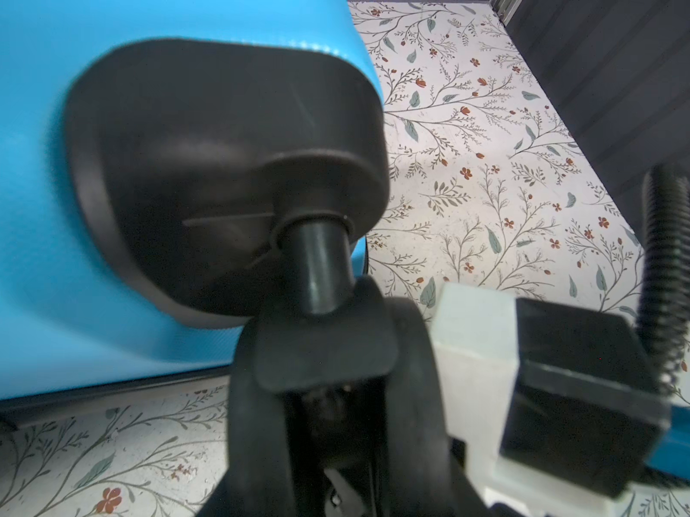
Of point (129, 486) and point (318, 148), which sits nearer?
point (318, 148)

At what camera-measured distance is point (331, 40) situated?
0.064 m

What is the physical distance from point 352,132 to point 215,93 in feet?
0.092

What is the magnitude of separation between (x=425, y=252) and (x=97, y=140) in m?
0.305

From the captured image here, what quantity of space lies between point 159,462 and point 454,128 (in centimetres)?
46.7

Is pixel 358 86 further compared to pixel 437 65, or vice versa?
pixel 437 65

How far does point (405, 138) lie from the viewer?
380mm

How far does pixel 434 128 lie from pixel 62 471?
1.603 feet

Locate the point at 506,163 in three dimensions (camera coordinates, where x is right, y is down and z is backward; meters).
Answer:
(0.220, -0.121, -0.397)

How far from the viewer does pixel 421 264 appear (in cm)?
31.9

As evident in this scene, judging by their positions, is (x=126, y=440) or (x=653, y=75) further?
(x=653, y=75)

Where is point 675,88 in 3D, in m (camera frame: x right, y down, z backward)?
(0.431, -0.207, -0.382)

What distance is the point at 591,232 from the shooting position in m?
0.381

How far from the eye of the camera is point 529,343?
0.062 metres

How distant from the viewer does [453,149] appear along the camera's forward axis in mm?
387

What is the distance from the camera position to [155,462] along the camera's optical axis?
0.717 feet

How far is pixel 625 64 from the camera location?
1.398ft

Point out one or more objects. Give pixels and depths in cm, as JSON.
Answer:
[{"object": "wheel mount", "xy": [219, 178], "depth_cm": 5.7}]
